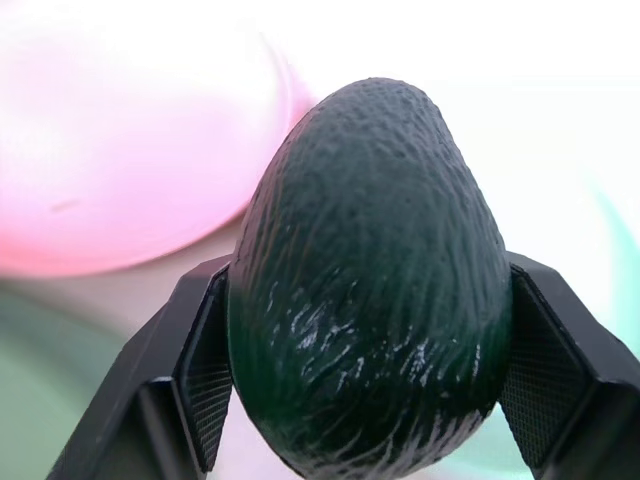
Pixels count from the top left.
Tell me if the spot at (473,220) is nearer to the camera than 0.03 m.
No
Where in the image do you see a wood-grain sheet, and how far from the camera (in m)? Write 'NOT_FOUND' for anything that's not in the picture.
NOT_FOUND
distance camera the spot at (103,403)
I need it in m. No need to be exact. Leave out the unit.
0.06
How far is the avocado at (368,270) from where the picture was taken in m? No need to be exact. Leave out the unit. Write 'NOT_FOUND' for anything that's not in the picture.
0.06
